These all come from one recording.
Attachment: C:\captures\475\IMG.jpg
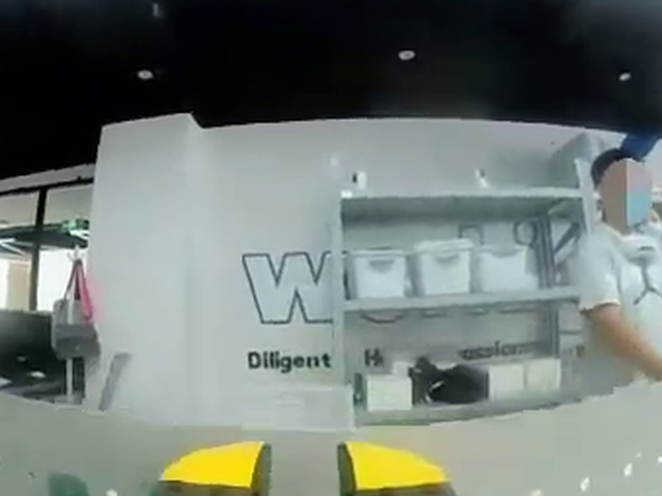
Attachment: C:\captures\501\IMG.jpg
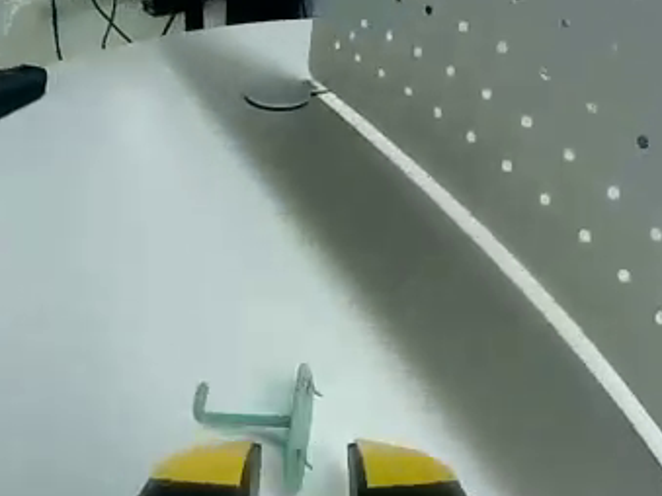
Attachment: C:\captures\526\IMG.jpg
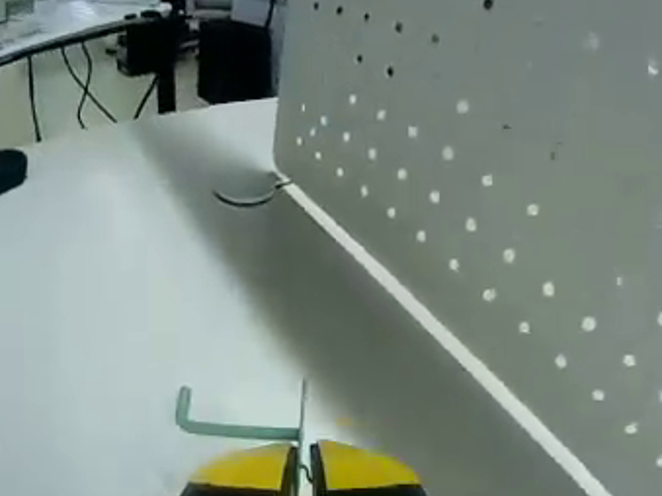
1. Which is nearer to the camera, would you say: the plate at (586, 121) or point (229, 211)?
the plate at (586, 121)
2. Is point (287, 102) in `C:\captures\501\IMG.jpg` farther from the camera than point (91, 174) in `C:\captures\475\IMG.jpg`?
nope
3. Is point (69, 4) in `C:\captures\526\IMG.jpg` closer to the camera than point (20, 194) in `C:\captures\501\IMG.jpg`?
nope
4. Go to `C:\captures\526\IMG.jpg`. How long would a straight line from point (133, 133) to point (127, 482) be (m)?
0.36 metres
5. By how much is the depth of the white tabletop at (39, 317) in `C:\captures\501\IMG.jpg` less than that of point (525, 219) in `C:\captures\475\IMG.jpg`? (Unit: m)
2.49 metres
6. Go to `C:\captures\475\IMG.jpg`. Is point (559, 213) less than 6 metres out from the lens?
yep
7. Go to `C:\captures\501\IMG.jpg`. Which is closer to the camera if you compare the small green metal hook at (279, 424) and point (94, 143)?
the small green metal hook at (279, 424)
